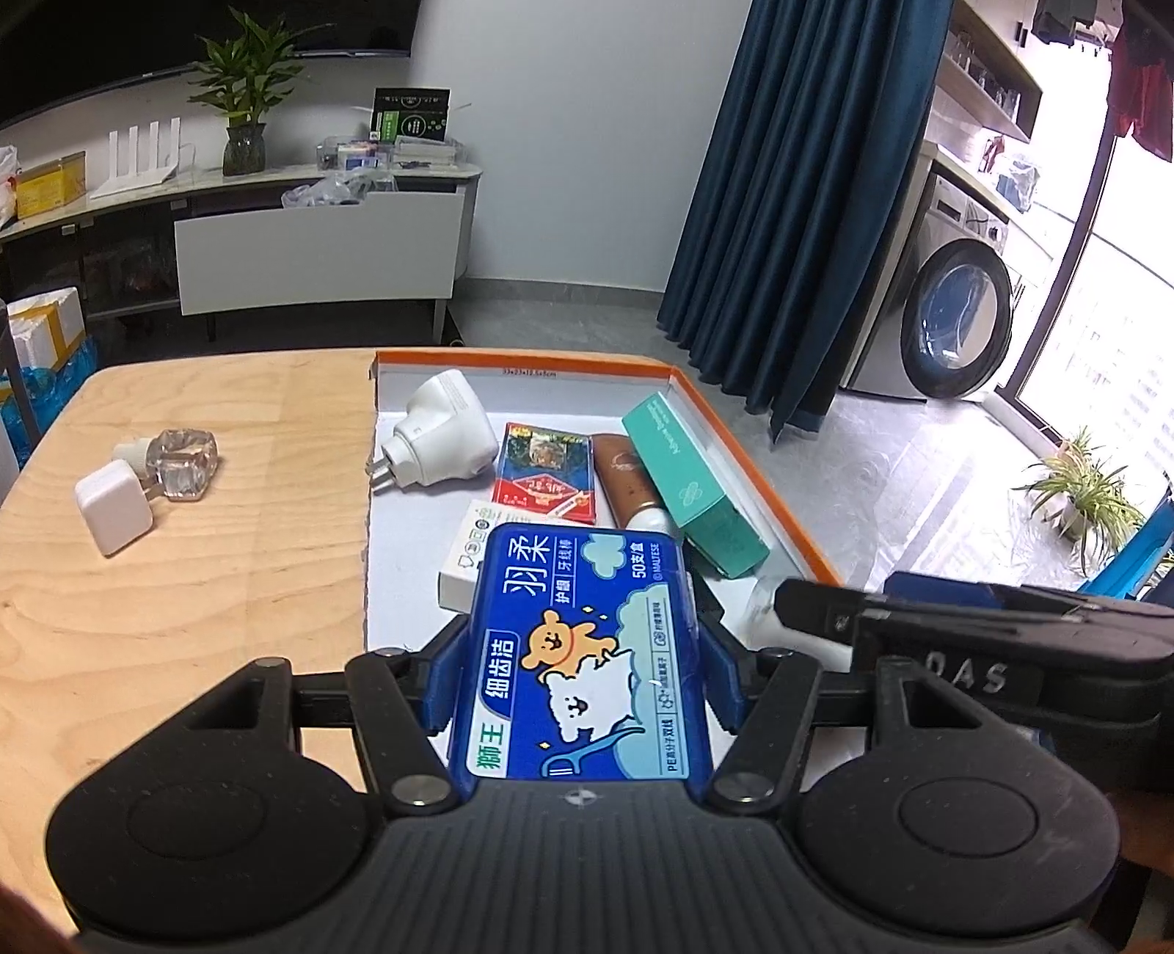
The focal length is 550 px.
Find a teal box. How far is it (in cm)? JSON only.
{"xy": [698, 501], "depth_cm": 27.2}
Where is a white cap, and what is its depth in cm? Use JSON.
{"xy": [132, 452], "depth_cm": 25.2}
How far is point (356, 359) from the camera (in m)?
0.432
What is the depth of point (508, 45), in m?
1.053
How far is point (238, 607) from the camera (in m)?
0.230
